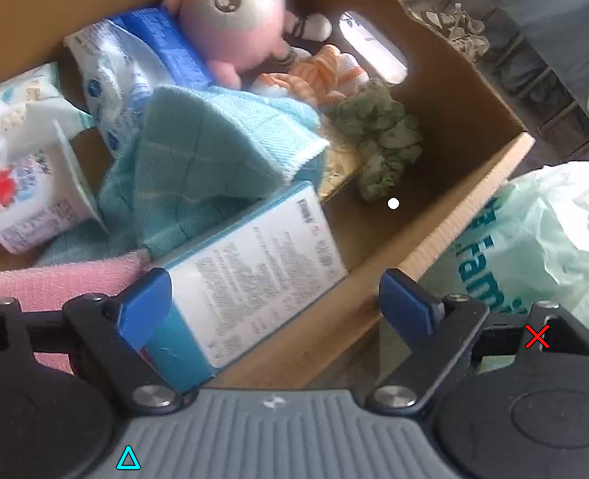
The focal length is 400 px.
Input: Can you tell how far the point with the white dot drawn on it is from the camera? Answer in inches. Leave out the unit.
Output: 13.2
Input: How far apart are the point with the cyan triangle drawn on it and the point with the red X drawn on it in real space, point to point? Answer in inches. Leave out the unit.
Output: 3.1
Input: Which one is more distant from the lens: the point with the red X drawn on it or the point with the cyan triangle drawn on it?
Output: point with the red X drawn on it
